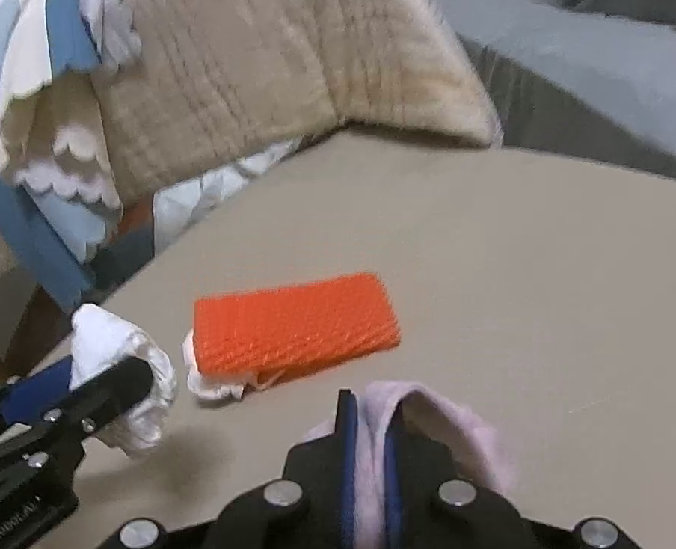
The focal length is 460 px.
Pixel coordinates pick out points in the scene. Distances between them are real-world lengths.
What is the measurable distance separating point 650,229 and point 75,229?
532 mm

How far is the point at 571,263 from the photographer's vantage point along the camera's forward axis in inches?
11.59

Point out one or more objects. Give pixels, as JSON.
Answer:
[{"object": "soft pale pink tissue", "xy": [441, 425]}]

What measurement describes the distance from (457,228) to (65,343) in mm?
389

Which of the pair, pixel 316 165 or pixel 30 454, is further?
pixel 316 165

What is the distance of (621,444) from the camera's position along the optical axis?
0.632ft

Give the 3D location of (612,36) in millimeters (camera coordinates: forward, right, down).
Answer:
(802, 610, -553)

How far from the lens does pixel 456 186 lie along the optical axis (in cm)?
40.0

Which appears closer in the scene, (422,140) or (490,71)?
(422,140)

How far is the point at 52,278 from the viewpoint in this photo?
472 millimetres

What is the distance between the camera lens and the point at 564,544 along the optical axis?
0.210ft

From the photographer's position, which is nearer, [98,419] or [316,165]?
[98,419]

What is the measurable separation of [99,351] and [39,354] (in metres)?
1.19

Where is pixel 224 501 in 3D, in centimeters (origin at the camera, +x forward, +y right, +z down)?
(23.7, -6.7, 13.0)

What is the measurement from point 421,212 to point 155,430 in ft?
0.94

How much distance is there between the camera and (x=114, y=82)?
1.423 feet

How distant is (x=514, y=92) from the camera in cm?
88.4

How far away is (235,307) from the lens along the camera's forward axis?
0.946 feet
